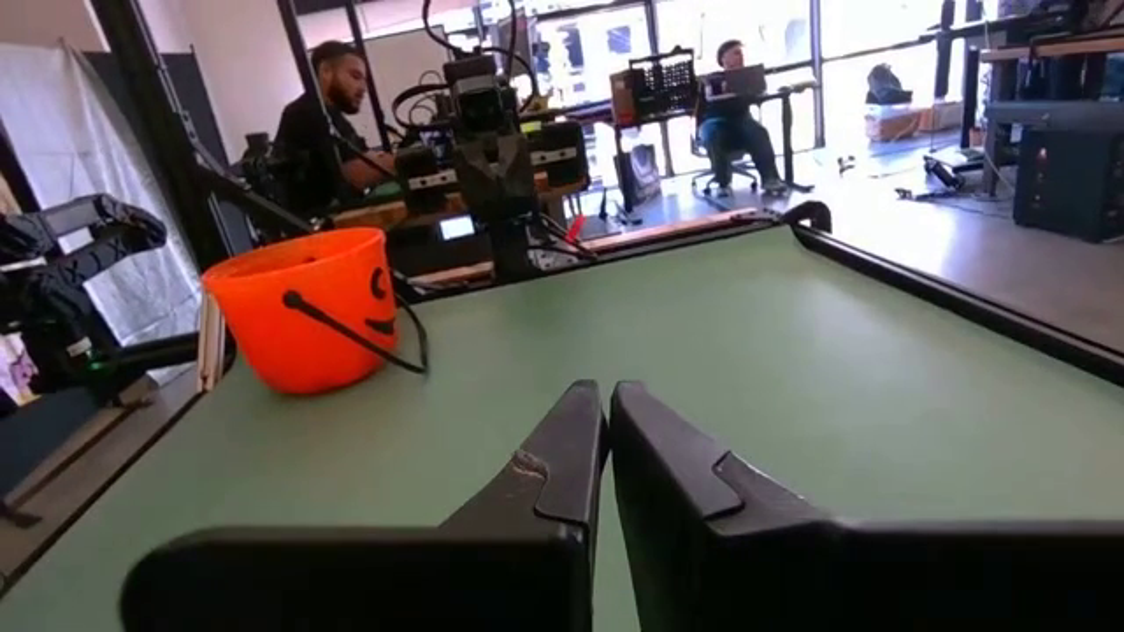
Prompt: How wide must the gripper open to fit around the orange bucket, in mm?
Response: It measures about 149 millimetres.

